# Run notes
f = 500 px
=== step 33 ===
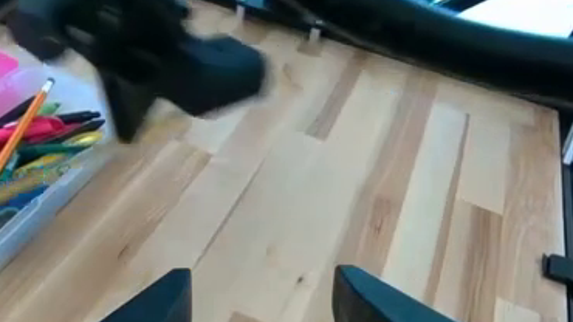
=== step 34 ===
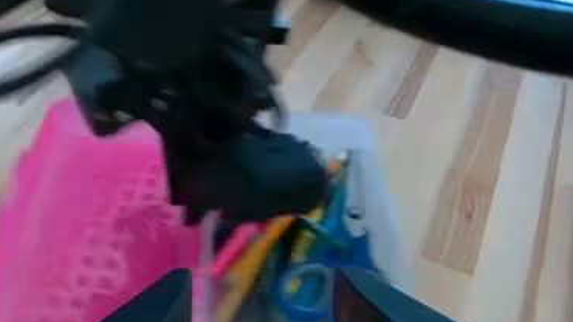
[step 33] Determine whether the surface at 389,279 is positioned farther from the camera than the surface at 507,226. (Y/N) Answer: N
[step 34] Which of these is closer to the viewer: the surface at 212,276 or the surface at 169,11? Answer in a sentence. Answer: Measured from the camera, the closer of the surface at 212,276 and the surface at 169,11 is the surface at 169,11.
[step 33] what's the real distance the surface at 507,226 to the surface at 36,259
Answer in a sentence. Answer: Going straight from the surface at 507,226 to the surface at 36,259 covers 40.7 cm.
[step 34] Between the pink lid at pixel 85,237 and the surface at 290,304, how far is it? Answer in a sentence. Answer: The distance from the surface at 290,304 to the pink lid at pixel 85,237 is 16.1 cm.
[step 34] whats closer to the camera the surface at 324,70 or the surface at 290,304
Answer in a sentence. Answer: Comparing how far the surface at 324,70 and the surface at 290,304 are from the camera, the nearer is the surface at 290,304.
